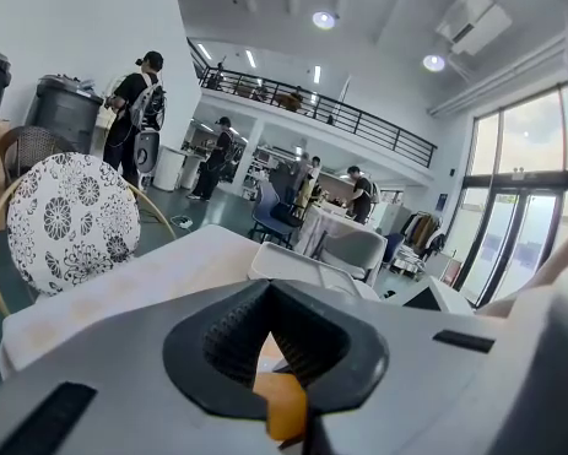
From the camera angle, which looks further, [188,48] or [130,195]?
[188,48]

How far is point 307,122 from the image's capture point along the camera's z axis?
4.360 meters

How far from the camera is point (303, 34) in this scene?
12.258ft

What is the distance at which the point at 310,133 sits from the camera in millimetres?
4492

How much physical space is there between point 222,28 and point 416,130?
7.190 meters

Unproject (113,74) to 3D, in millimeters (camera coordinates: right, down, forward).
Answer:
(-1987, -1713, 1149)

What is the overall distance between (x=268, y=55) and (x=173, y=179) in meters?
5.695

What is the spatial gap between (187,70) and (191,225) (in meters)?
2.714

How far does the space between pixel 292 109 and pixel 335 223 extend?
458.5 centimetres

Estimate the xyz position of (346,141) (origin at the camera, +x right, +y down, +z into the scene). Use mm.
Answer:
(1709, -2216, 4478)

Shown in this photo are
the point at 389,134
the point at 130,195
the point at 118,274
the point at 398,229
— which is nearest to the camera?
the point at 118,274

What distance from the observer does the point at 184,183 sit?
3214 mm

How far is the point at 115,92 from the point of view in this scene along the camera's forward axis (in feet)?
3.214

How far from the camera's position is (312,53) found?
405.7 cm

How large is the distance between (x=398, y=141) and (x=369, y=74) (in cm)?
222.6

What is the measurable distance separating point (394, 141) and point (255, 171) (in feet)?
13.705

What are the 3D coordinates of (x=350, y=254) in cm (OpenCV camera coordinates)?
(46.8, 19.8, 131.1)

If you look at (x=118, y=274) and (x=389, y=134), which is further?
(x=389, y=134)

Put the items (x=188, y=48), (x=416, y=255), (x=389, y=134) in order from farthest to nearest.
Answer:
(x=389, y=134)
(x=416, y=255)
(x=188, y=48)

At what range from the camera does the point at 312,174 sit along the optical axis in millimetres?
4446

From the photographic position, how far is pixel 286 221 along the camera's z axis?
2.262 metres

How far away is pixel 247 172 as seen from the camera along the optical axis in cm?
483.7

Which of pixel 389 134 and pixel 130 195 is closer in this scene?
pixel 130 195
